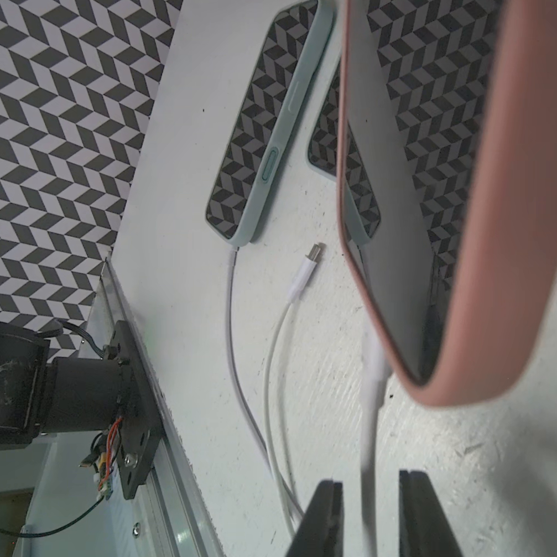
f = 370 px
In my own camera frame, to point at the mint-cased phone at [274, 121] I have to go up.
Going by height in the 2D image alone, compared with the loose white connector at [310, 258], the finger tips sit lower.
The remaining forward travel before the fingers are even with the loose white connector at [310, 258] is 4.4 inches.
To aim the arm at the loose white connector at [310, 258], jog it 0.6 inches left and 0.3 inches up.
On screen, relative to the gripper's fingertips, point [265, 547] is lower.
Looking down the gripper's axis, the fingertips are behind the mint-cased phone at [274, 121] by 7.2 inches.
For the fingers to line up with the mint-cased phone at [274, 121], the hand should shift 1.6 inches left.
